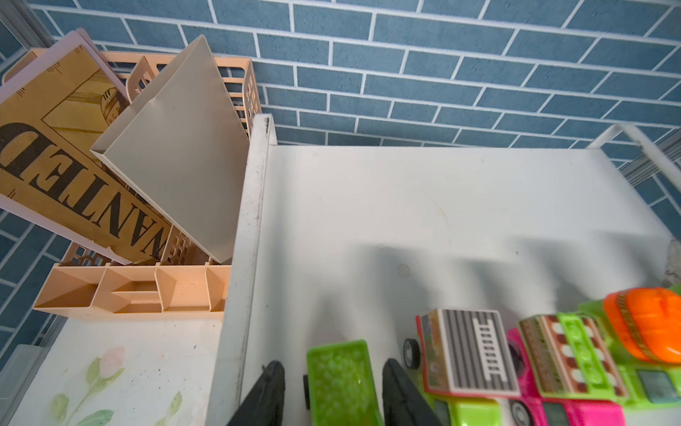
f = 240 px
**If motion from the green toy truck near (340,383)'s position to the ladder-roofed truck near (466,354)'s position continued one more equal step, would it end up to the left or right of the ladder-roofed truck near (466,354)?**
right

**If the arms must not cross, with one working from the image's left and the other from its right, which object goes to the left arm, the ladder-roofed truck near (466,354) or the green toy truck near (340,383)?**
the green toy truck

